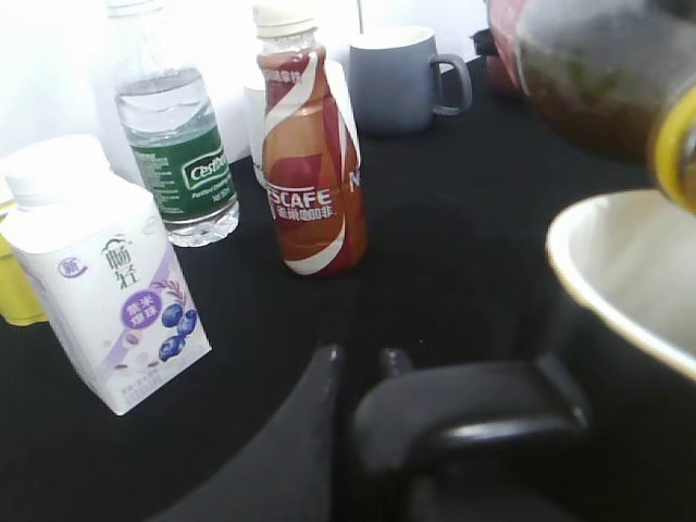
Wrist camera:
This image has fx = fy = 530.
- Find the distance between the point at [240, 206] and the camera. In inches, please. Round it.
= 17
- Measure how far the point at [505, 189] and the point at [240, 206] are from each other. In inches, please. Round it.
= 8
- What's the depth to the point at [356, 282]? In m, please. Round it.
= 0.32
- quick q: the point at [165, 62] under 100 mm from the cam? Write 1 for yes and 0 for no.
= 0
